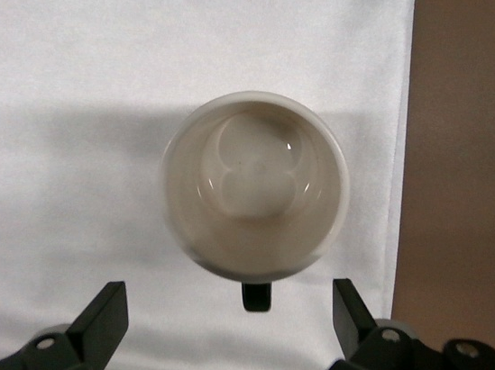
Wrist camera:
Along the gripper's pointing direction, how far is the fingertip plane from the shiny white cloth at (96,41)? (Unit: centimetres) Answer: 10.8
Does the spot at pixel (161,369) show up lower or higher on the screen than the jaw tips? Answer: lower
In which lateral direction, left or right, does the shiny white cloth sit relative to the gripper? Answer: left
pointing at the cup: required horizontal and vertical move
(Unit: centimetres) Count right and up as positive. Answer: (+1.4, +3.1)
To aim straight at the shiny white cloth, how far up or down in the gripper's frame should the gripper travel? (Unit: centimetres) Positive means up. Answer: +13.4
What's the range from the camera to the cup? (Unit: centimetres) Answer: 25.3
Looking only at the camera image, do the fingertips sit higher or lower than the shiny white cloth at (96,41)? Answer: lower
